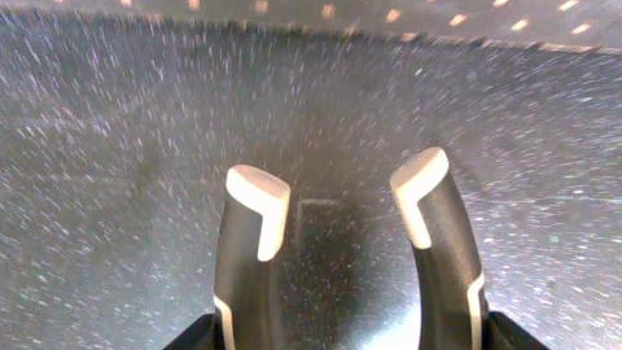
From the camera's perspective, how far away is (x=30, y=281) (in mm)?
167

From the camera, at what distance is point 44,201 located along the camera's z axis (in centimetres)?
17.1

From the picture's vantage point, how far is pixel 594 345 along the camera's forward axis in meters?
0.164

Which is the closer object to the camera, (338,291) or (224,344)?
(224,344)

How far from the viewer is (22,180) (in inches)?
6.76

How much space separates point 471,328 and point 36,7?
19.9 cm

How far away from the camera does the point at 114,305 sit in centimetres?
16.6

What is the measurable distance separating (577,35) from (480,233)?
93mm

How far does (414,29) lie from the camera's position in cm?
17.5

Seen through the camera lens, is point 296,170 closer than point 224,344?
No

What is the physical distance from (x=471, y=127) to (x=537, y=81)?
3.8cm

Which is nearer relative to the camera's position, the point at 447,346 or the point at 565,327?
the point at 447,346

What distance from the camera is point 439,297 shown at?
85 mm

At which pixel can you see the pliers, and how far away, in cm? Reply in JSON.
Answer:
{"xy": [432, 257], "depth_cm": 8.5}

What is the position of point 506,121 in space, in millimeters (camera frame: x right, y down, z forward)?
(85, -23, 176)

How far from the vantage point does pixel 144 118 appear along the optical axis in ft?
0.575

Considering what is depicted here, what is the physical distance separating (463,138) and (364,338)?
0.304ft

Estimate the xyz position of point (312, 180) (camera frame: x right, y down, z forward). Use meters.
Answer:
(0.001, 0.002, 0.172)
